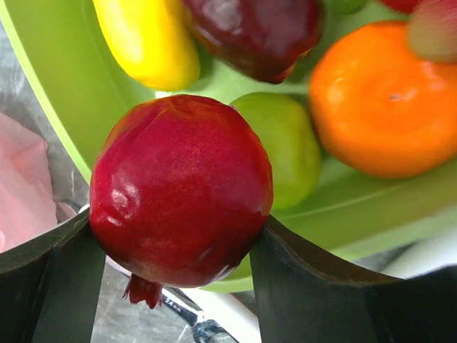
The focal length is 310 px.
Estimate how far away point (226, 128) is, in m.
0.104
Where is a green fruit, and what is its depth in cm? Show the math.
Location: (283, 139)
Edge pixels: (263, 92), (304, 198)
Size in pixels = √((304 − 263)² + (198 − 92)²) = 114 px
True size ≈ 6.6 cm
Depth = focal length × true size ÷ size in pixels = 310 × 6.6 ÷ 114 = 17.9 cm
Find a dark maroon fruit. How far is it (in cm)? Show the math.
Location: (255, 32)
Edge pixels: (199, 41), (318, 41)
Size in pixels = 318 − 199 = 119 px
True size ≈ 6.5 cm
Depth = focal length × true size ÷ size in pixels = 310 × 6.5 ÷ 119 = 16.9 cm
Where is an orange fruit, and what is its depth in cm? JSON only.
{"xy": [394, 100], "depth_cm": 15.3}
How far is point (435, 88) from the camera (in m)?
0.144
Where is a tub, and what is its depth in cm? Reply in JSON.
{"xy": [48, 79], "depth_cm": 20.1}
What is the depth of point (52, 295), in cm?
8.1
